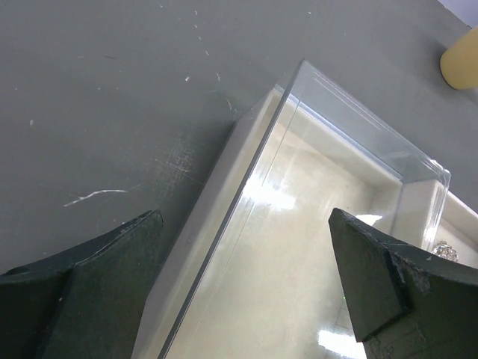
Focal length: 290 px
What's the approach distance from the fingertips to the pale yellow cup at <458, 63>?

Still 0.287 m.

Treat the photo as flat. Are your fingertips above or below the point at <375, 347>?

In the photo, the fingertips are above the point at <375, 347>.

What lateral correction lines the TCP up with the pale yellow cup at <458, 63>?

0.283 m to the right, approximately.

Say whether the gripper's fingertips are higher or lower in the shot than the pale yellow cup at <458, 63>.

In the shot, the gripper's fingertips appear lower than the pale yellow cup at <458, 63>.

